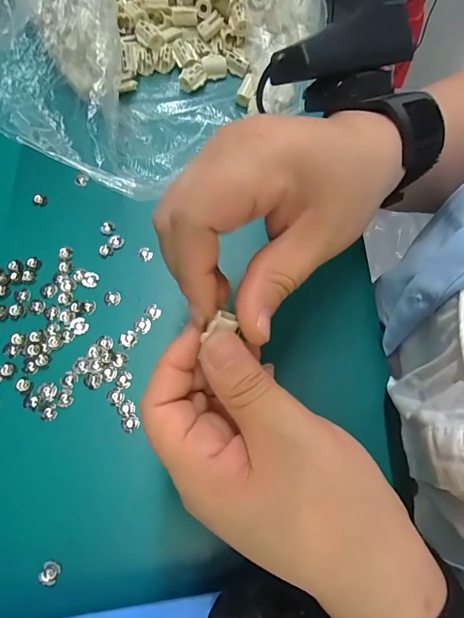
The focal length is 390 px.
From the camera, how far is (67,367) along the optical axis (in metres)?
0.245

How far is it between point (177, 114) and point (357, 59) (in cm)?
17.5

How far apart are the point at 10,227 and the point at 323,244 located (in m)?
0.234

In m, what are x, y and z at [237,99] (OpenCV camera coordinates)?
(0.005, -0.177, 0.332)

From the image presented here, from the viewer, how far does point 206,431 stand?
0.495 feet

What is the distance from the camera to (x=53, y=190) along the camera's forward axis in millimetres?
294

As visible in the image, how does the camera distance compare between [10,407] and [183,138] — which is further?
[183,138]

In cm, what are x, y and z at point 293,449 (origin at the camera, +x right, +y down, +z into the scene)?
(2.1, 4.7, 13.1)

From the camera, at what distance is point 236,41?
0.340 meters

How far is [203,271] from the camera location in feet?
0.479

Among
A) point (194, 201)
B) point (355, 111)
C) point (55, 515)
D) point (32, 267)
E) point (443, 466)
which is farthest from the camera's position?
point (32, 267)

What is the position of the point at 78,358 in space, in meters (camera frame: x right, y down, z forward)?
(-0.097, 0.031, 0.248)

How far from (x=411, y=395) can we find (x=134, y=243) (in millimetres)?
202

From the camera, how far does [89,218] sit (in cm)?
28.6

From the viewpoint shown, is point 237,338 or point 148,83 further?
point 148,83

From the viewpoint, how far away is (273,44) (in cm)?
32.9

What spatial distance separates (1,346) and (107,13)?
238 millimetres

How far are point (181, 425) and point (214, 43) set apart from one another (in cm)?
34.0

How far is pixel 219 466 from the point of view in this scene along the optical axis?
0.140 metres

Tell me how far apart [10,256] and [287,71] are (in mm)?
213

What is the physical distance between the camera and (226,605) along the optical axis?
0.499ft

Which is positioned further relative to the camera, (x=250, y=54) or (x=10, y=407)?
(x=250, y=54)

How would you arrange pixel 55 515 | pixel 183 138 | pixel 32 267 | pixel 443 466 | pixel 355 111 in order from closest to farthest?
pixel 443 466
pixel 355 111
pixel 55 515
pixel 32 267
pixel 183 138
